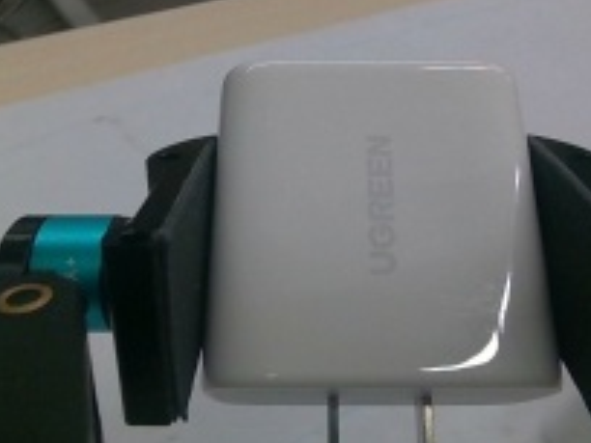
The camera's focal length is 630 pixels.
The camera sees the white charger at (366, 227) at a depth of 8.6 cm.
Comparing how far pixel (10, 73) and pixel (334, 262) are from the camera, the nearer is pixel (334, 262).
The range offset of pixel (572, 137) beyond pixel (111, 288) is 23.1 cm.
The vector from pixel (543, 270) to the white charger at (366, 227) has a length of 2.7 cm.
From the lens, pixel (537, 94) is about 33.0 cm away.
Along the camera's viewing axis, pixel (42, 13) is 169.5 cm out.
